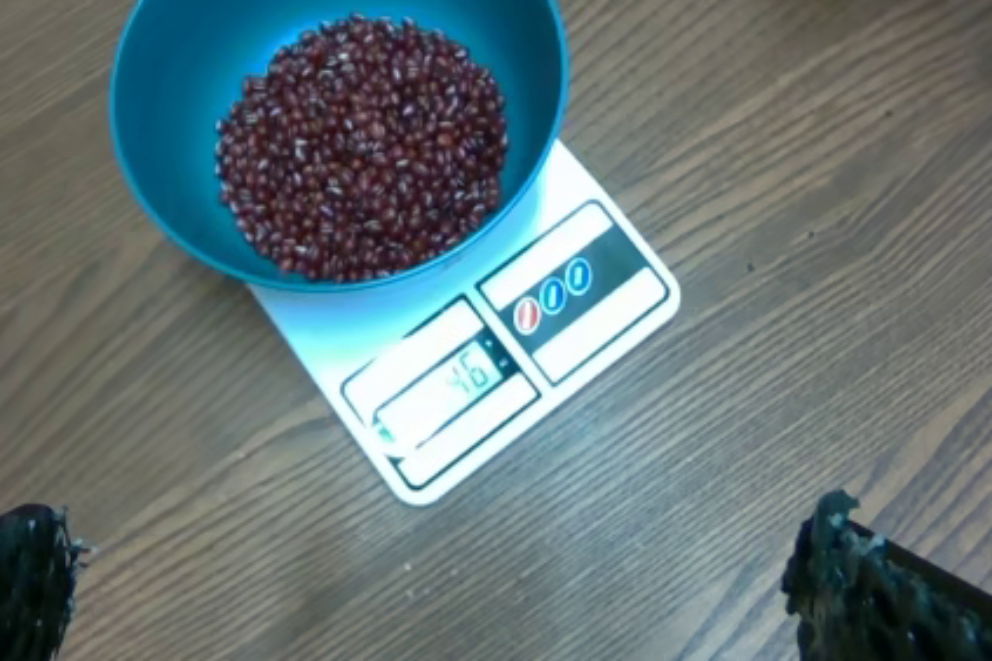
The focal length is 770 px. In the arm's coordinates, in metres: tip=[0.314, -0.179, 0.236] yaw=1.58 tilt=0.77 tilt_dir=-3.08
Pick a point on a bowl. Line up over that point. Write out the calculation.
Bowl: pixel (188, 1)
Spot straight below the gripper: (470, 535)
Error right in the image ~ -0.110 m
Error up in the image ~ 0.204 m
Image right, in the arm's axes = (cos(yaw), sin(yaw)) = (cos(1.58), sin(1.58)) = (-0.009, 1.000)
Image up, in the arm's axes = (-sin(yaw), cos(yaw)) = (-1.000, -0.009)
Move = error right * image right + error up * image up = -0.110 * (-0.009, 1.000) + 0.204 * (-1.000, -0.009) = (-0.203, -0.112) m
New position = tip + move = (0.314, -0.179) + (-0.203, -0.112) = (0.111, -0.291) m
Length of the move = sqrt((-0.203)**2 + (-0.112)**2) = 0.232 m
Already lined up (within 0.02 m)? 0.232 >= 0.02, so no
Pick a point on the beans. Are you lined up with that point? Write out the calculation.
Beans: pixel (362, 144)
Spot straight below the gripper: (470, 535)
Error right in the image ~ -0.043 m
Error up in the image ~ 0.154 m
Image right, in the arm's axes = (cos(yaw), sin(yaw)) = (cos(1.58), sin(1.58)) = (-0.009, 1.000)
Image up, in the arm's axes = (-sin(yaw), cos(yaw)) = (-1.000, -0.009)
Move = error right * image right + error up * image up = -0.043 * (-0.009, 1.000) + 0.154 * (-1.000, -0.009) = (-0.154, -0.044) m
New position = tip + move = (0.314, -0.179) + (-0.154, -0.044) = (0.160, -0.223) m
Length of the move = sqrt((-0.154)**2 + (-0.044)**2) = 0.160 m
Lined up (within 0.02 m)? 0.160 >= 0.02, so no
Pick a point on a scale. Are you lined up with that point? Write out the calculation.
Scale: pixel (575, 296)
Spot straight below the gripper: (470, 535)
Error right in the image ~ 0.047 m
Error up in the image ~ 0.101 m
Image right, in the arm's axes = (cos(yaw), sin(yaw)) = (cos(1.58), sin(1.58)) = (-0.009, 1.000)
Image up, in the arm's axes = (-sin(yaw), cos(yaw)) = (-1.000, -0.009)
Move = error right * image right + error up * image up = 0.047 * (-0.009, 1.000) + 0.101 * (-1.000, -0.009) = (-0.101, 0.046) m
New position = tip + move = (0.314, -0.179) + (-0.101, 0.046) = (0.213, -0.133) m
Length of the move = sqrt((-0.101)**2 + 0.046**2) = 0.111 m
Lined up (within 0.02 m)? 0.111 >= 0.02, so no
